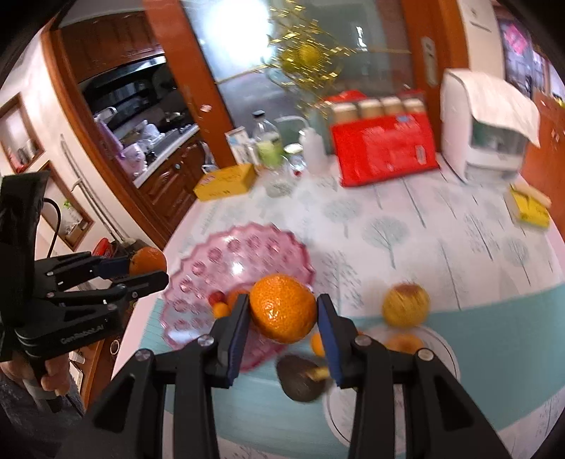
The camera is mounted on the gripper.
depth at the point at <173, 375>: 6cm.
depth at the point at <200, 215>: 61cm.
depth at the point at <278, 187>: 56cm.
depth at the point at <203, 288>: 40cm.
depth at the point at <159, 86>: 152cm.
